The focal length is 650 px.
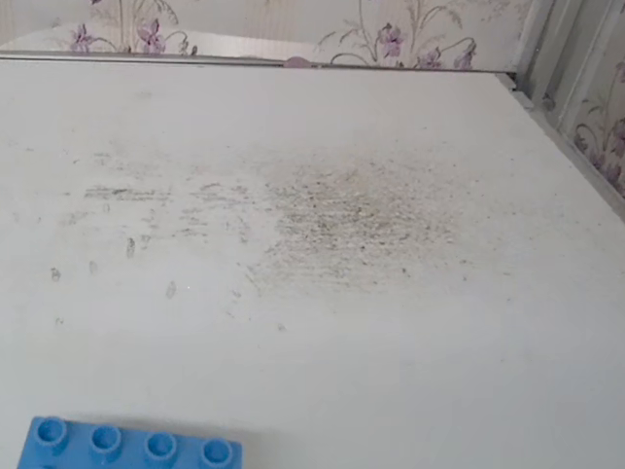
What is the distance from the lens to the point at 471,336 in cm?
30.1

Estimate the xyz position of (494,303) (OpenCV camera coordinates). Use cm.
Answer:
(7.6, 2.8, 32.0)

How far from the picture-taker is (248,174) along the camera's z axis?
0.367 m

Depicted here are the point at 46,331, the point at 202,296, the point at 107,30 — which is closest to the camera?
the point at 46,331

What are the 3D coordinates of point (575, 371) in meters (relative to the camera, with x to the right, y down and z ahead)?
(0.100, 0.051, 0.297)

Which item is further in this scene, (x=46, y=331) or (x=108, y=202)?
(x=108, y=202)

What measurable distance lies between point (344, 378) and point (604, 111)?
13.36 inches

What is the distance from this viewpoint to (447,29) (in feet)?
1.919

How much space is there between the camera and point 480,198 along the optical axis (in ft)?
1.269

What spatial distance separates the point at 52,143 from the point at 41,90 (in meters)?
0.062

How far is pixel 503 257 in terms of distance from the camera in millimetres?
348

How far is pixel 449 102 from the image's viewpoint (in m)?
0.470

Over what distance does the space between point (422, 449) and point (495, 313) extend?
3.37 inches

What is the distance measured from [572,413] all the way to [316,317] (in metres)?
0.099

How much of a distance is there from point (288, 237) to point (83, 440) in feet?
0.552

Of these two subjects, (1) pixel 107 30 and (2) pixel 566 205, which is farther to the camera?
(1) pixel 107 30

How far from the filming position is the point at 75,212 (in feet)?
1.030

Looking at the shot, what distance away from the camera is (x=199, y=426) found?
23.6 centimetres

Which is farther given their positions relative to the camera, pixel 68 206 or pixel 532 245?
pixel 532 245

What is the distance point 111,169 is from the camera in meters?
0.349

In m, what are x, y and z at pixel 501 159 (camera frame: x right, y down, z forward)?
(0.104, -0.042, 0.424)

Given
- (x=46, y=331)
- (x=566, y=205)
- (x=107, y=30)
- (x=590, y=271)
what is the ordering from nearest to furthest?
(x=46, y=331) < (x=590, y=271) < (x=566, y=205) < (x=107, y=30)

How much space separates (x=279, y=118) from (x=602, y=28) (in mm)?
251
